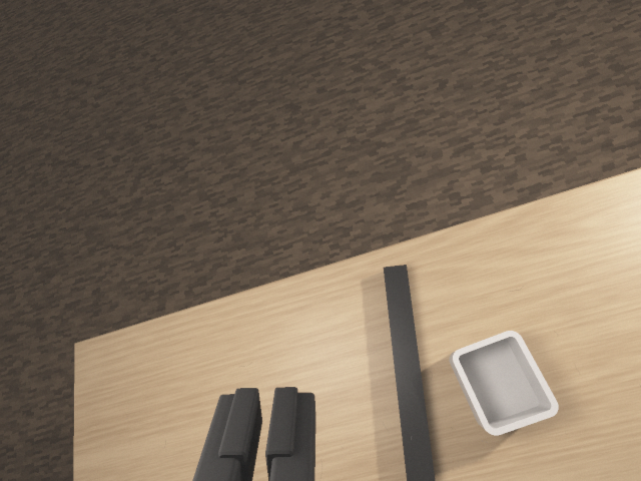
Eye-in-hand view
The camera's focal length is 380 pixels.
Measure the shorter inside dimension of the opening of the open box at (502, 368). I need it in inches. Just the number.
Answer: 2
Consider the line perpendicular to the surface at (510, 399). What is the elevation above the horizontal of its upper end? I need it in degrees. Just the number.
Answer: 90
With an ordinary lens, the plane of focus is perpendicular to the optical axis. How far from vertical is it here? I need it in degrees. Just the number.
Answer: 67
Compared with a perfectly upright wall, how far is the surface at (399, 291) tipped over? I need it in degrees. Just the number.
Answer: 90
